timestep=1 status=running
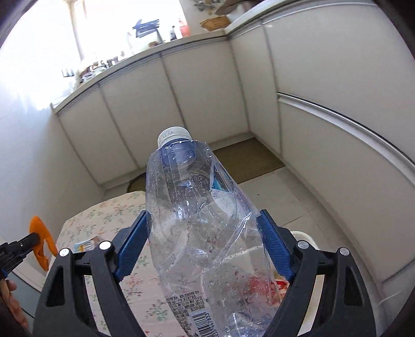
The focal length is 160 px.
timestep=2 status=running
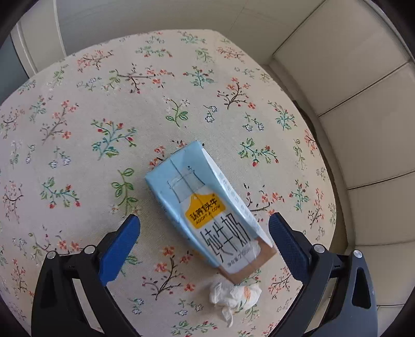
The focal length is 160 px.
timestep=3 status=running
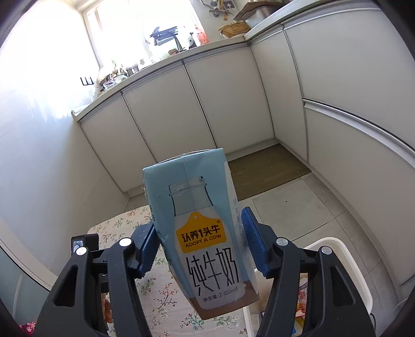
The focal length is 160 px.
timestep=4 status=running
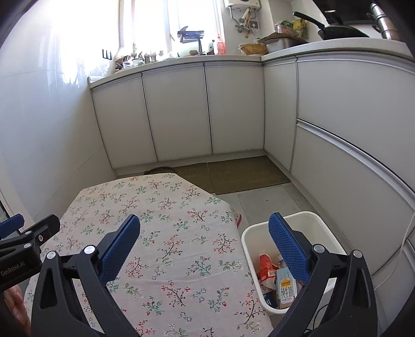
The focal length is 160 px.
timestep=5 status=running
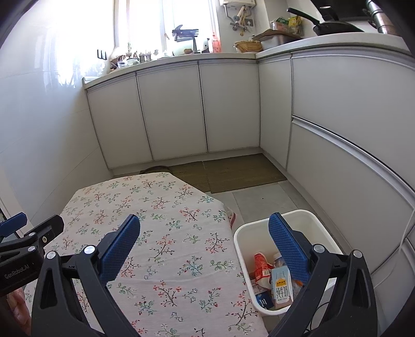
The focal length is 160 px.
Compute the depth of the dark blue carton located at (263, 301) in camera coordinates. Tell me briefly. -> That's 33.4 cm.
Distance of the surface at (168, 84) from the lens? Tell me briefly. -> Close to 88.2 cm.
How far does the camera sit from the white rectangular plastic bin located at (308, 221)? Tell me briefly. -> It's roughly 33.9 cm from the lens.
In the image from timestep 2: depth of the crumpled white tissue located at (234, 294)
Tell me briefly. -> 11.6 cm.
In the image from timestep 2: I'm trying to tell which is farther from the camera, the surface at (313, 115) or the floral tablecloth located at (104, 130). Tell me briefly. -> The surface at (313, 115), I'd say.
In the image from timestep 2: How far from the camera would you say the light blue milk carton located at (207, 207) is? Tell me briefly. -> 11.5 cm.
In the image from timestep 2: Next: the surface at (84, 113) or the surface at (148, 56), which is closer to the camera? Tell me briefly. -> Closer: the surface at (84, 113)
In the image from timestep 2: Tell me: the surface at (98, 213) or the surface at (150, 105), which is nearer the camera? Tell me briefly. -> That's the surface at (98, 213).
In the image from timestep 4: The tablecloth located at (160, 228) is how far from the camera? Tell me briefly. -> It's about 37.9 cm away.
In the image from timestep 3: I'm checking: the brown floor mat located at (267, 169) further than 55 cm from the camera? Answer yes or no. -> Yes
